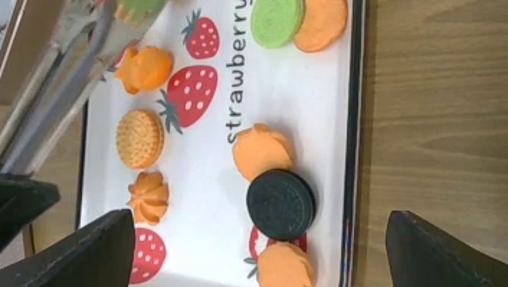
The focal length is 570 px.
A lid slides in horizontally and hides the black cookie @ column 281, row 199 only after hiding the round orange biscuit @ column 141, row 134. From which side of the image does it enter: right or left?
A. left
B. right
A
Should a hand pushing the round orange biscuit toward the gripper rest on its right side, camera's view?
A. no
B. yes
A
